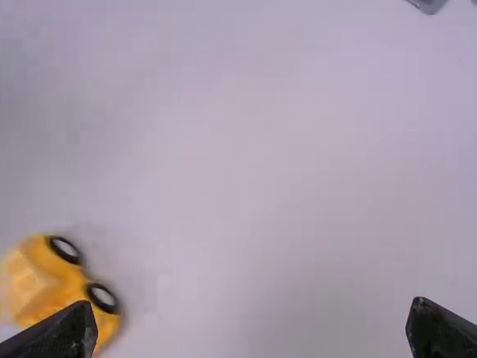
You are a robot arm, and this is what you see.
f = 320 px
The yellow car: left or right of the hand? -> Left
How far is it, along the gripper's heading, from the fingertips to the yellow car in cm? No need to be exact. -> 9 cm
